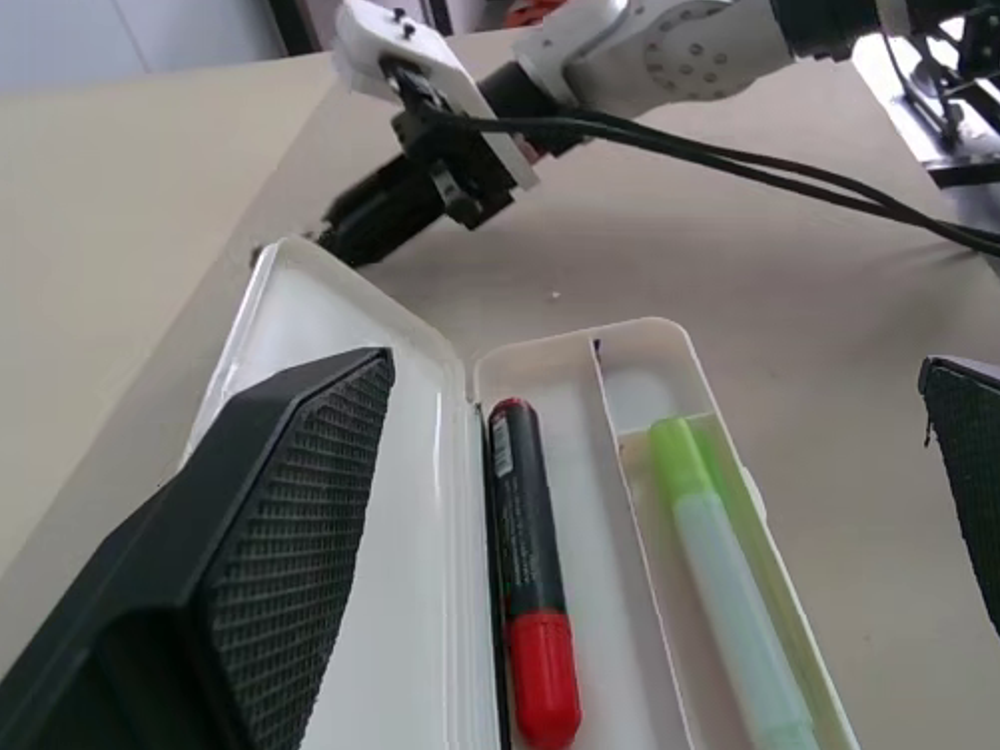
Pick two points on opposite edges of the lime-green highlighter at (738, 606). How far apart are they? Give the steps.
True span ≈ 1.7 cm
Edge pixels: (707, 618), (761, 598)
Span in the image = √((761 - 707)² + (618 - 598)²) = 58 px
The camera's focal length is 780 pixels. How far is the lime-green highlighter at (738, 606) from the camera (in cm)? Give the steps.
Distance from the camera = focal length × true span / span in the image = 780 × 1.7 / 58 = 22.9 cm
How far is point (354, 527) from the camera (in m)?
0.088
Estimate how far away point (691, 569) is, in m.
0.244
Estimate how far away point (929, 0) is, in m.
0.297
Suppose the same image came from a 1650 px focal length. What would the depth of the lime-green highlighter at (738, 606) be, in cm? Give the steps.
Distance from the camera = focal length × true span / span in the image = 1650 × 1.7 / 58 = 48.4 cm
